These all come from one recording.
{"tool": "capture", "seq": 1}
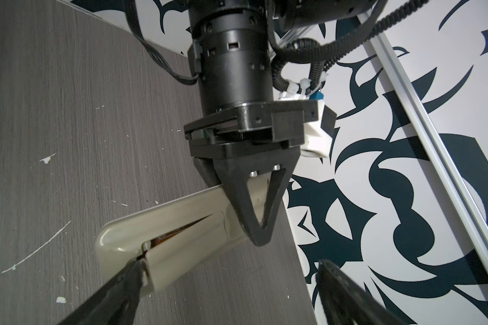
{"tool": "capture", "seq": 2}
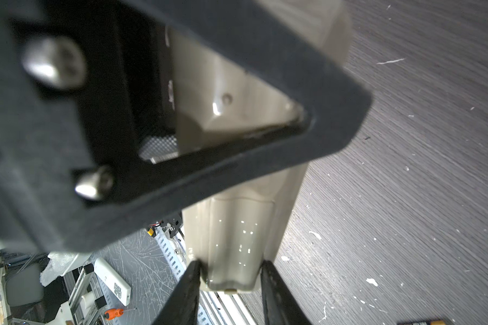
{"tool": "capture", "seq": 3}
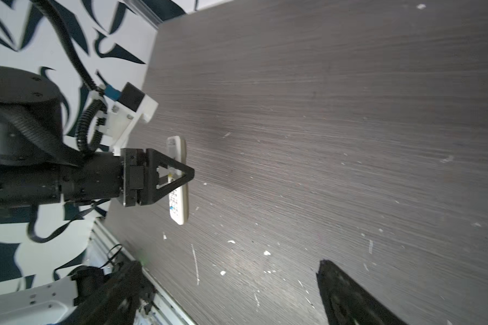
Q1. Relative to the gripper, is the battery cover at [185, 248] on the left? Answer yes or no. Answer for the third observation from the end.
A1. yes

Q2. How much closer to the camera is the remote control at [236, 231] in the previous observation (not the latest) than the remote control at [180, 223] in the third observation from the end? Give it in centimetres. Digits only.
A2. 4.7

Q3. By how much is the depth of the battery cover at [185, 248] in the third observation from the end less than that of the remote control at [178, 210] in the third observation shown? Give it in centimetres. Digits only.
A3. 17.0

